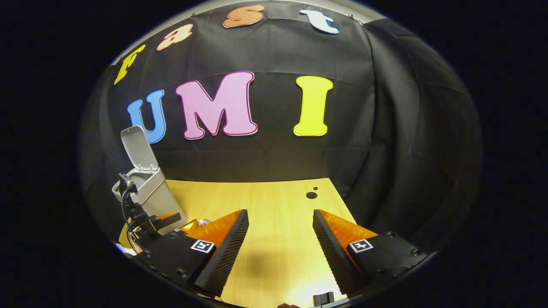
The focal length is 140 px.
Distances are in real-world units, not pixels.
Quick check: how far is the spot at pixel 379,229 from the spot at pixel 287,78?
1007 mm

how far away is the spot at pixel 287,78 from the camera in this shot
487 mm

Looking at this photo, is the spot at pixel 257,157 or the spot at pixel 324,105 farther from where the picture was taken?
the spot at pixel 257,157

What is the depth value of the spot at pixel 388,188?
533 mm

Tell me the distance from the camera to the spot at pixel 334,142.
657 mm

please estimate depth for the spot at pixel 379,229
524 mm

